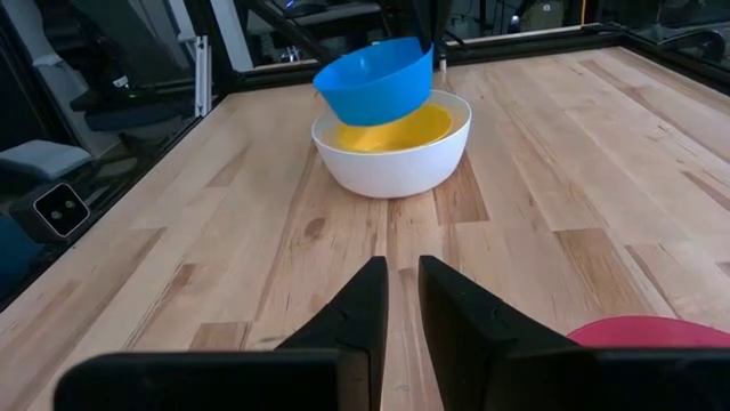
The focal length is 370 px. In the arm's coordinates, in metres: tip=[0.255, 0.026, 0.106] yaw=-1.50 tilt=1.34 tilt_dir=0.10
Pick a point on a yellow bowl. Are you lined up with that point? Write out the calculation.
Yellow bowl: pixel (422, 127)
Where the gripper would land if it went straight down: below the image
Gap right in the image ≈ 0.037 m
Gap up in the image ≈ 0.305 m
Image right, in the arm's axes = (cos(yaw), sin(yaw)) = (cos(-1.50), sin(-1.50)) = (0.071, -0.997)
Image up, in the arm's axes = (-sin(yaw), cos(yaw)) = (0.997, 0.071)
Move = gap right × image right + gap up × image up = 0.037 × (0.071, -0.997) + 0.305 × (0.997, 0.071) = (0.307, -0.015) m
Goal = tip + move = (0.255, 0.026) + (0.307, -0.015) = (0.562, 0.011) m
Length of the move = √(0.307² + (-0.015)²) = 0.307 m
Lined up (within 0.02 m)? 0.307 ≥ 0.02, so no
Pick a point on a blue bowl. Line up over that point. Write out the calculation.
Blue bowl: pixel (373, 86)
Where the gripper would land if it went straight down: below the image
Gap right in the image ≈ -0.009 m
Gap up in the image ≈ 0.233 m
Image right, in the arm's axes = (cos(yaw), sin(yaw)) = (cos(-1.50), sin(-1.50)) = (0.071, -0.997)
Image up, in the arm's axes = (-sin(yaw), cos(yaw)) = (0.997, 0.071)
Move = gap right × image right + gap up × image up = -0.009 × (0.071, -0.997) + 0.233 × (0.997, 0.071) = (0.232, 0.026) m
Goal = tip + move = (0.255, 0.026) + (0.232, 0.026) = (0.487, 0.052) m
Length of the move = √(0.232² + 0.026²) = 0.233 m
Lined up to begin with (within 0.02 m)? 0.233 ≥ 0.02, so no
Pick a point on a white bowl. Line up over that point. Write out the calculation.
White bowl: pixel (391, 175)
Where the gripper would land if it went straight down: below the image
Gap right in the image ≈ -0.003 m
Gap up in the image ≈ 0.205 m
Image right, in the arm's axes = (cos(yaw), sin(yaw)) = (cos(-1.50), sin(-1.50)) = (0.071, -0.997)
Image up, in the arm's axes = (-sin(yaw), cos(yaw)) = (0.997, 0.071)
Move = gap right × image right + gap up × image up = -0.003 × (0.071, -0.997) + 0.205 × (0.997, 0.071) = (0.204, 0.018) m
Goal = tip + move = (0.255, 0.026) + (0.204, 0.018) = (0.459, 0.044) m
Length of the move = √(0.204² + 0.018²) = 0.205 m
Lined up to begin with (within 0.02 m)? 0.205 ≥ 0.02, so no
